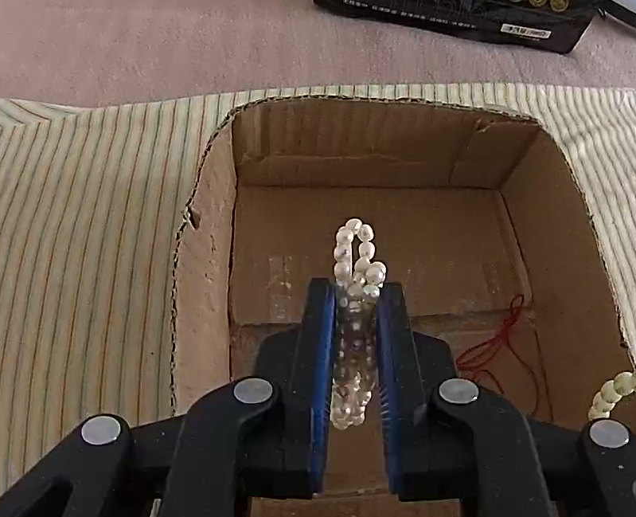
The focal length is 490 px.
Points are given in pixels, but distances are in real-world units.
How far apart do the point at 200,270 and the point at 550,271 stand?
16.8 cm

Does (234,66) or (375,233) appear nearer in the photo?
(375,233)

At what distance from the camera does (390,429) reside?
8.0 cm

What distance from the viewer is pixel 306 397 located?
3.36 inches

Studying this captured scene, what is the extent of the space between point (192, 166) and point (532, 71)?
0.279 m

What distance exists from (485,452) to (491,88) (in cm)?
31.2

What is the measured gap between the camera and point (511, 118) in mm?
227

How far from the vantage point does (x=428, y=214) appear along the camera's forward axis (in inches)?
10.47

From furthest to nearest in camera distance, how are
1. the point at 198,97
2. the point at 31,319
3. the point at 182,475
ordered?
the point at 198,97, the point at 31,319, the point at 182,475

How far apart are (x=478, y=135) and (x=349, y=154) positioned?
0.068m

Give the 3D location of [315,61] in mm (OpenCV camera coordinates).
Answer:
(-3, -138, 326)

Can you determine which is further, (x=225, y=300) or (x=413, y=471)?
(x=225, y=300)

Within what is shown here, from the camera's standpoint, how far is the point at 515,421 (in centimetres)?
7.5

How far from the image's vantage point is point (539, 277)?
0.240 meters

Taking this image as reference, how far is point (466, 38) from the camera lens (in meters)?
0.360

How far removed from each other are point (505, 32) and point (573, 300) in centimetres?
24.9

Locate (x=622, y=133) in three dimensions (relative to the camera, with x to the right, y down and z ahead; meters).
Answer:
(0.239, -0.090, 0.323)

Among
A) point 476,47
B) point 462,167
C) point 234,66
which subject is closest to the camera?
point 462,167

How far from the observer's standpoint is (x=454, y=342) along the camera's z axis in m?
0.235

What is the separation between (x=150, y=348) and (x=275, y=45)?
0.754 ft

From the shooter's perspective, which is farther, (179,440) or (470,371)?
(470,371)

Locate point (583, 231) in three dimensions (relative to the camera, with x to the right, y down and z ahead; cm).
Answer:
(12.3, -0.9, 20.5)

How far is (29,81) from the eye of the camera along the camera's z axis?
289 millimetres
